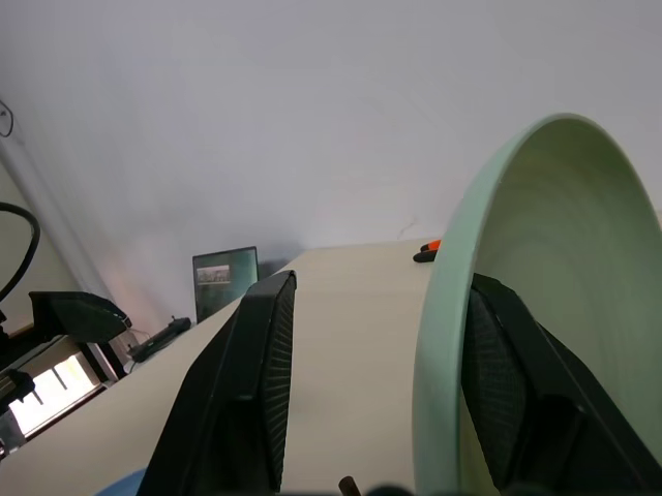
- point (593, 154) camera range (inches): 6
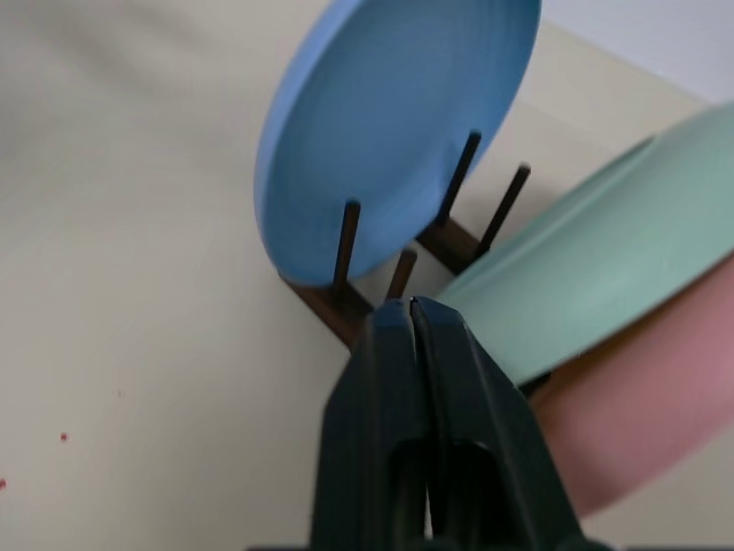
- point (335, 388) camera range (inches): 3
